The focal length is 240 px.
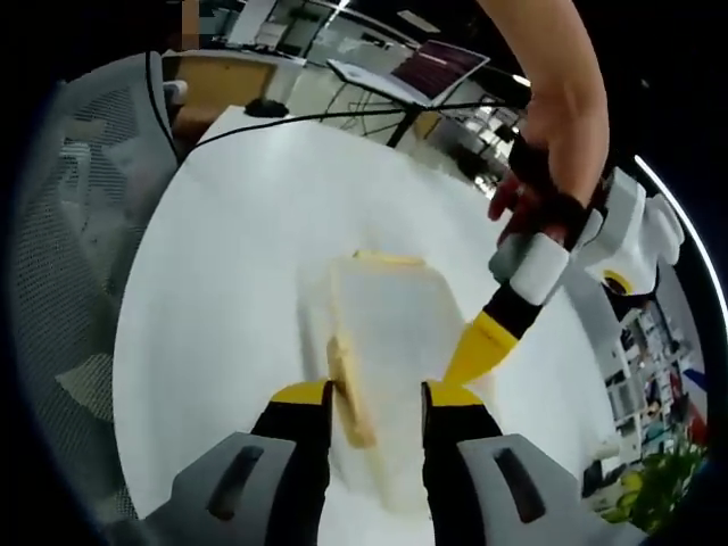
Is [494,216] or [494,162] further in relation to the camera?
[494,162]

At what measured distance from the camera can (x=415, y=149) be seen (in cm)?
358.1

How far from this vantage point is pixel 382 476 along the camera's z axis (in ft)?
0.463

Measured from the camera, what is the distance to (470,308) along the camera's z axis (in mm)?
322

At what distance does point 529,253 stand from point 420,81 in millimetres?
714

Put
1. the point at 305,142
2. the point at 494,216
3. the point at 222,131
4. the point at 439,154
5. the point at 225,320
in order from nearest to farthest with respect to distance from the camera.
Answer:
1. the point at 225,320
2. the point at 494,216
3. the point at 222,131
4. the point at 305,142
5. the point at 439,154

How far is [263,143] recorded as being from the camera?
0.321 meters

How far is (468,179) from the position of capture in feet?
13.544

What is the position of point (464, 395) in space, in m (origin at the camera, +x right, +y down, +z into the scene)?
(0.037, 0.050, 0.087)

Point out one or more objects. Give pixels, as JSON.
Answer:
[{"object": "container", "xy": [393, 313]}, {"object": "yellow latch", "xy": [352, 397]}, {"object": "laptop", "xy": [438, 68]}, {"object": "mesh chair", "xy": [81, 228]}]

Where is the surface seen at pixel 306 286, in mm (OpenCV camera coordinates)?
(-63, 9, 216)

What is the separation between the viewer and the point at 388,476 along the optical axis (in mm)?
142

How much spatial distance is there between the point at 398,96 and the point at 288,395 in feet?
2.116

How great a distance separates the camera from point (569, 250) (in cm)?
9.4

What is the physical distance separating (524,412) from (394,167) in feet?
1.738

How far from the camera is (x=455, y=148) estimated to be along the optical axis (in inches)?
174.23

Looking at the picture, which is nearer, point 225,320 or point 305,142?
point 225,320

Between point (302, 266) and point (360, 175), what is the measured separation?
0.241 metres
